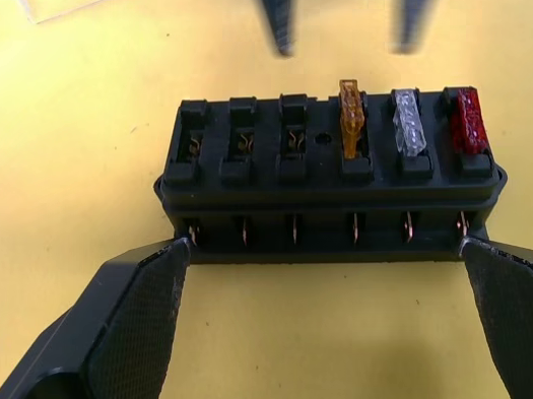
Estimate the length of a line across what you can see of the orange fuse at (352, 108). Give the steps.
True span ≈ 2.2 cm
Edge pixels: (351, 79), (354, 158)
Apparent span = √((354 - 351)² + (158 - 79)²) = 79 px
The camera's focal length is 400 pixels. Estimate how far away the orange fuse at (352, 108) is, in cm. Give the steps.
Depth = focal length × true span / apparent span = 400 × 2.2 / 79 = 11.1 cm
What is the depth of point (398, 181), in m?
0.103
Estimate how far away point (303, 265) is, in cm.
12.3
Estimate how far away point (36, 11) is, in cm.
20.9
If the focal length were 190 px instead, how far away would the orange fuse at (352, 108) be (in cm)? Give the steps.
Depth = focal length × true span / apparent span = 190 × 2.2 / 79 = 5.3 cm
